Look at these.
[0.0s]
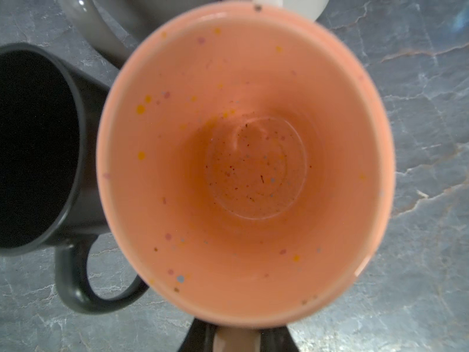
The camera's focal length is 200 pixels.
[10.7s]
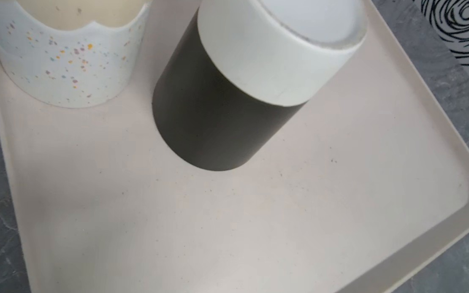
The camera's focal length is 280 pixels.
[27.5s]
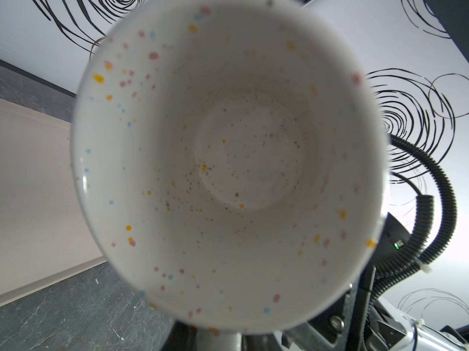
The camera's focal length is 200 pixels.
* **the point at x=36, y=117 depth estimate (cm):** 32
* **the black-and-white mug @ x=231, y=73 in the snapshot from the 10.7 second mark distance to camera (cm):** 14
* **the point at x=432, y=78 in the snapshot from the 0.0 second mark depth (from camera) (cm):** 13
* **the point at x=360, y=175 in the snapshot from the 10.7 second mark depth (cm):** 26
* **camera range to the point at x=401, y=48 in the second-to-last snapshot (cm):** 35
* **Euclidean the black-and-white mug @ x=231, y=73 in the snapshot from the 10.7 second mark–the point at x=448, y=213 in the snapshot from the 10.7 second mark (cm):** 26
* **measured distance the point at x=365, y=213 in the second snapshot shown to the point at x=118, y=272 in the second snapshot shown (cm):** 19
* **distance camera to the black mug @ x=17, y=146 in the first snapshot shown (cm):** 11
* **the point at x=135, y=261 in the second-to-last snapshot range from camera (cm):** 15
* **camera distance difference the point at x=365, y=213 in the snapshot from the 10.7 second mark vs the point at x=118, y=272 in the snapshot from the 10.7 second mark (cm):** 10
